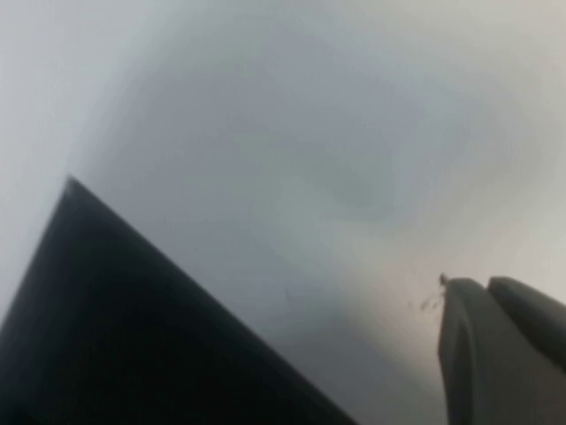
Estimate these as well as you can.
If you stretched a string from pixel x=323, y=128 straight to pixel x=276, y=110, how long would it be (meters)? 0.016 meters.
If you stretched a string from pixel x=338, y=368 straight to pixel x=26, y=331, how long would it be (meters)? 0.106 meters.
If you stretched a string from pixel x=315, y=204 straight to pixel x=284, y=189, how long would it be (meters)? 0.011 meters.
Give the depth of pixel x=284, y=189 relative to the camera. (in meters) 0.169 meters.
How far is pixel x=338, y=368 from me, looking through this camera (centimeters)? 16.5 centimeters.
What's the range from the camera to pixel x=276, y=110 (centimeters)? 17.1 centimeters.
